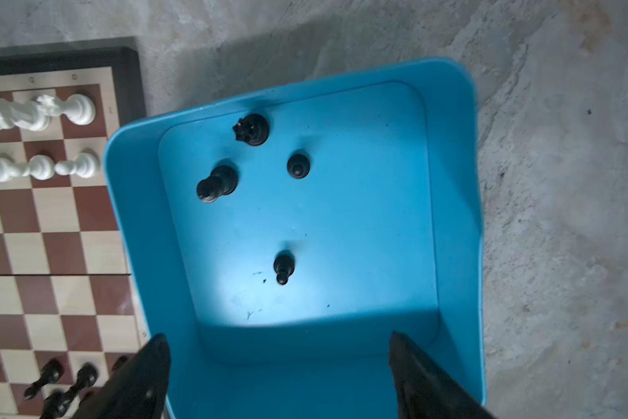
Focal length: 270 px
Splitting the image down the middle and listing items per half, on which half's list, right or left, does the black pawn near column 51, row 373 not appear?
Right.
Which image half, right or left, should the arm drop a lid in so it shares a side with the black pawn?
Left.
